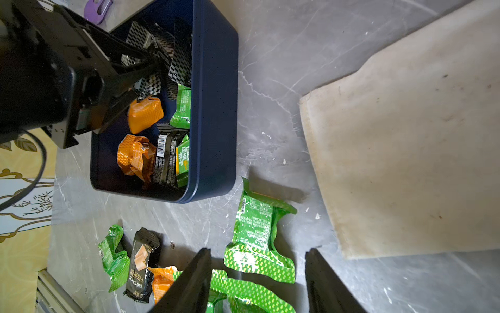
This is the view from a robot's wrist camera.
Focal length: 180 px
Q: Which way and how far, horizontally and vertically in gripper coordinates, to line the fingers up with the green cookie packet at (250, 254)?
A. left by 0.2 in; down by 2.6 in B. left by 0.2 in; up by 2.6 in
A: A. left by 0.2 in; down by 2.6 in
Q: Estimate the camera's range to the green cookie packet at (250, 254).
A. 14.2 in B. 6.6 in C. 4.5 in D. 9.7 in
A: B. 6.6 in
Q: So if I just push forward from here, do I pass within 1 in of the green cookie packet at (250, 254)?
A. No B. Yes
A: A. No
